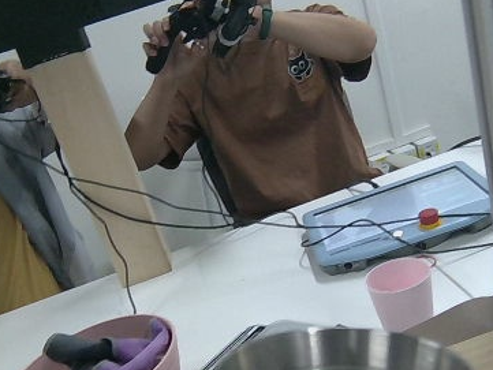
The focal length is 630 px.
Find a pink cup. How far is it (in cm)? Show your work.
Position in the image: (399, 284)
Edge pixels: (371, 296), (432, 293)
Size in the image = √((432 - 371)² + (296 - 293)²) = 61 px
Actual size ≈ 6.9 cm
Distance = focal length × actual size / size in the image = 630 × 6.9 / 61 = 71.3 cm
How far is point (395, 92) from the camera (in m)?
2.489
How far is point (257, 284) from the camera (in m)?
0.998
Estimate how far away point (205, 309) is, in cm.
97.1
